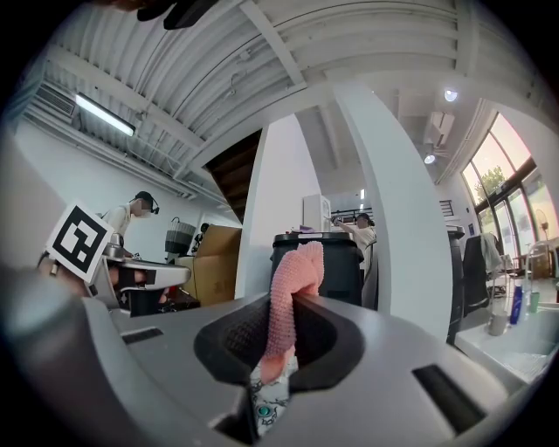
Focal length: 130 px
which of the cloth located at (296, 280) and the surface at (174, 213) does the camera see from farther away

It's the surface at (174, 213).

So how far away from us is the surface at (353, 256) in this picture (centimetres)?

About 65.8 centimetres from the camera.

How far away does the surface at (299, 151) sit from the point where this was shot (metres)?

Approximately 2.146 metres.

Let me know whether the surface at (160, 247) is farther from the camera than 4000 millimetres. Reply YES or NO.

NO

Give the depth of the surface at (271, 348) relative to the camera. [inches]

Maybe 3.4 inches.

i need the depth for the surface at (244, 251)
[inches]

It's roughly 35.4 inches from the lens.

